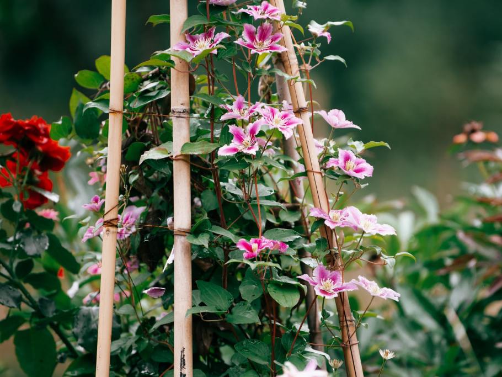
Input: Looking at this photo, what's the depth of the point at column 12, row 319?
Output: approx. 141.6 cm
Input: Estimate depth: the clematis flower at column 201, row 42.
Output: approx. 114.7 cm
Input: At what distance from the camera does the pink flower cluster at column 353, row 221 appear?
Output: approx. 112.0 cm
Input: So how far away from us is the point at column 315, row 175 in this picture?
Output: approx. 117.8 cm
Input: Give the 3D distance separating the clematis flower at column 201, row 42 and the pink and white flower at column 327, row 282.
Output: approx. 39.7 cm
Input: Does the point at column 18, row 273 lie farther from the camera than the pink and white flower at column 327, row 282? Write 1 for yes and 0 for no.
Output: 1
